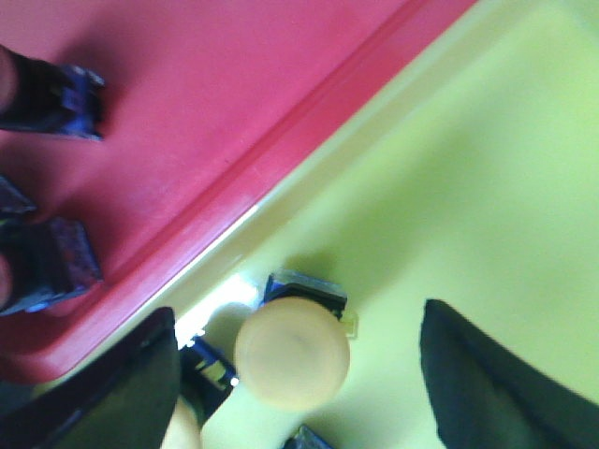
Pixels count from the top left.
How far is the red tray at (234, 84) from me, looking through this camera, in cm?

~22.3 cm

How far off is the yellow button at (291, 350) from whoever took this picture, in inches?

~6.0 in

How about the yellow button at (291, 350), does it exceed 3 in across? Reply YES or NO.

NO

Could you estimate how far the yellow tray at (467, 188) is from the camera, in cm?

~21.9 cm

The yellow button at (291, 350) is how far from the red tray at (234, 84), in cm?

~13.1 cm

